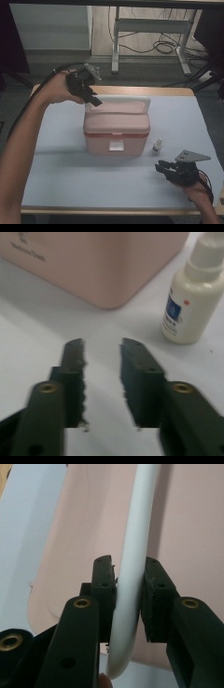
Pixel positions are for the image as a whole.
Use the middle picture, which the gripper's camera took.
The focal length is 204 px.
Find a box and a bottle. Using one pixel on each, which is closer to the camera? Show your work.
Box: at (97, 264), depth ≈ 14.9 cm
Bottle: at (193, 297), depth ≈ 12.3 cm
Compare the depths: 12.3 < 14.9
Closer: bottle
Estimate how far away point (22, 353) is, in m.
0.174
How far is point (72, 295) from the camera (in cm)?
21.0
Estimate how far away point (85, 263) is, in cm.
15.6
